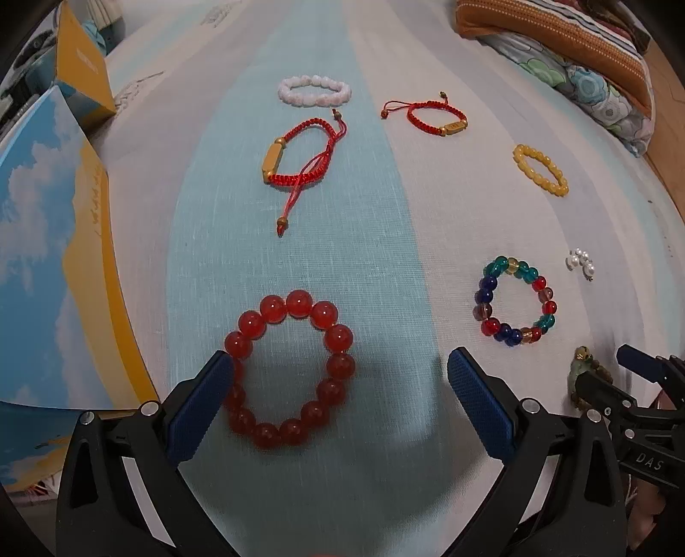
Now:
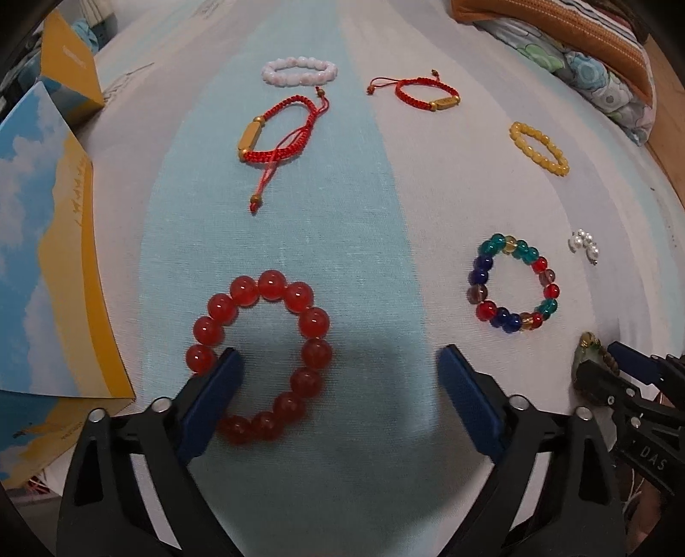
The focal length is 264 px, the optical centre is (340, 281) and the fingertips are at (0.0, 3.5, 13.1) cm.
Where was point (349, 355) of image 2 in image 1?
[369, 367]
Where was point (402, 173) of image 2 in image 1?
[415, 198]
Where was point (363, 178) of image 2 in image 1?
[379, 203]
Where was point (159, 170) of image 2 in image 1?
[180, 185]
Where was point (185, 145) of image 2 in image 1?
[206, 161]
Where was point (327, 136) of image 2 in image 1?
[346, 161]
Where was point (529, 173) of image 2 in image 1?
[530, 194]
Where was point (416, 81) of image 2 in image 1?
[426, 104]
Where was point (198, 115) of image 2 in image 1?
[217, 131]
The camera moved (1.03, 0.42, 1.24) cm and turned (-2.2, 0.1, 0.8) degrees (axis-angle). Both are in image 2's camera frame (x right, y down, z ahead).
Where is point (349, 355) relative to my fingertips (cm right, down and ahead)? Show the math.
Same point in image 1: (369, 367)
Lens distortion: small
Without the rotation = (369, 367) rotated by (2.2, -0.1, -0.8) degrees = (369, 356)
Shift in x = 369 − 349 = 20 px
Pixels from centre = 369 − 340 = 29 px
Depth = (focal length × move right − pixels from centre × move ahead) / shift = (264 × 1.03 − 29 × 1.24) / 20 = (271.92 − 35.96) / 20 = 235.96 / 20 = 11.8 cm
Right of the camera = (x − centre x) × depth / focal length = (349 − 340) × 11.8 / 264 = 0.4 cm
Down from the camera = (y − centre y) × depth / focal length = (355 − 281) × 11.8 / 264 = 3.3 cm
From the fingertips = (right, down, depth) − fingertips = (0.4, 3.3, 11.8) − (0.0, 3.5, 13.1) = (0.4, -0.2, -1.3) cm
Between the fingers? yes
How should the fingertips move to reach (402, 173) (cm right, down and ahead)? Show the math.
Same point in image 1: (415, 198)
Lens distortion: too large to triangulate
Estimated depth ≈ 14.2 cm
Right of the camera ≈ 3.6 cm
Down from the camera ≈ -6.3 cm
From the fingertips = (right, down, depth) − fingertips = (3.6, -6.3, 14.2) − (0.0, 3.5, 13.1) = (3.6, -9.8, 1.1) cm
Between the fingers? no
